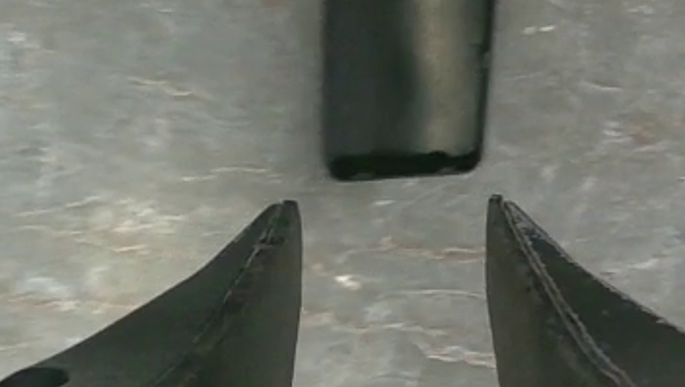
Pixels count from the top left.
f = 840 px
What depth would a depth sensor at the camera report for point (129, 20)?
6.8 inches.

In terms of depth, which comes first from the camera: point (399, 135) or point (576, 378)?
Point (576, 378).

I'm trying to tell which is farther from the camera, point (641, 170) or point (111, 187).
Point (641, 170).

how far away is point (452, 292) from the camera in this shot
8.7 inches.

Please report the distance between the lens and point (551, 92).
8.0 inches.

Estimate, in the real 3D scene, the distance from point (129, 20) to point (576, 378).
5.1 inches.

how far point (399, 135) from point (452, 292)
2.0 inches.

